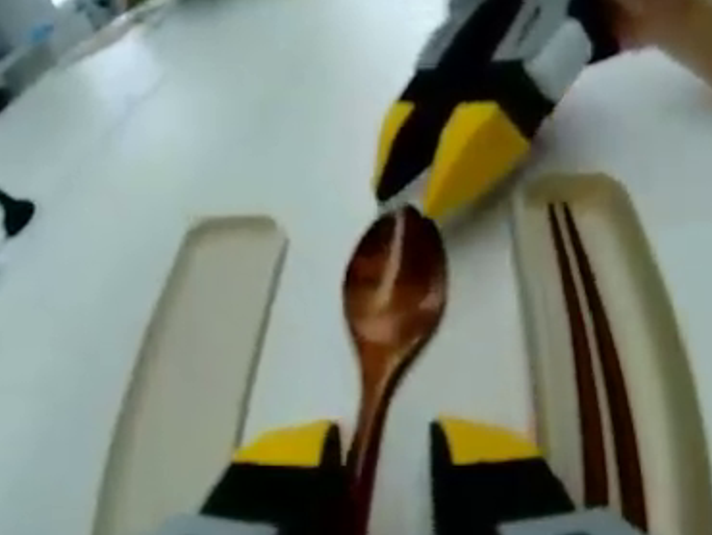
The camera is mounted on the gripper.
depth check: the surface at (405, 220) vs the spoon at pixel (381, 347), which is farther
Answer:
The surface at (405, 220)
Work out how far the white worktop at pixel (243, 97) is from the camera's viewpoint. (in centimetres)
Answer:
29.4 centimetres
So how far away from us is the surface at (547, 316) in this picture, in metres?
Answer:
0.141 metres
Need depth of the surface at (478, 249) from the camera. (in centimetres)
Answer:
16.8 centimetres
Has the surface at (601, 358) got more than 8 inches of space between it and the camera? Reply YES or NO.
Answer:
NO
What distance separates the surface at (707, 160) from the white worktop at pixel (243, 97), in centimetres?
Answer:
34.3 centimetres
